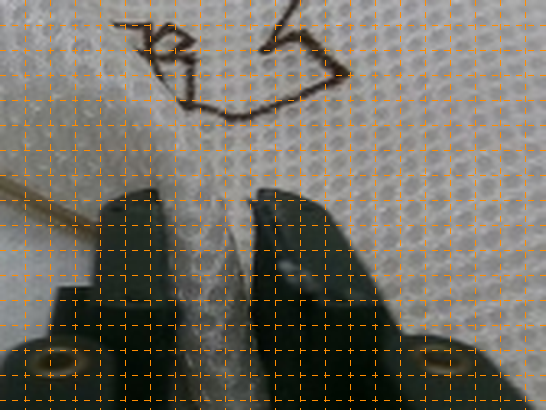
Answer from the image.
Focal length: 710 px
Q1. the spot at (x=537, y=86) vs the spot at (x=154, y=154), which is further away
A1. spot at (x=537, y=86)

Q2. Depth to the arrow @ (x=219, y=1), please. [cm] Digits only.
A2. 14.2

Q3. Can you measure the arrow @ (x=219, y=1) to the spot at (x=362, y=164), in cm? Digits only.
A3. 5.0

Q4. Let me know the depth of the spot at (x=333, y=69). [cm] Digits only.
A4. 13.6

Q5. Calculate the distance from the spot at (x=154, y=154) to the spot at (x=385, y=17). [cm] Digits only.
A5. 6.4

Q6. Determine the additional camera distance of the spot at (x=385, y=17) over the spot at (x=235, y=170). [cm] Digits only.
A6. 2.7

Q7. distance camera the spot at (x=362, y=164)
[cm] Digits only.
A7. 11.4

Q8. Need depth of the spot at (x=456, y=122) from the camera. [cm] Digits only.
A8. 13.3

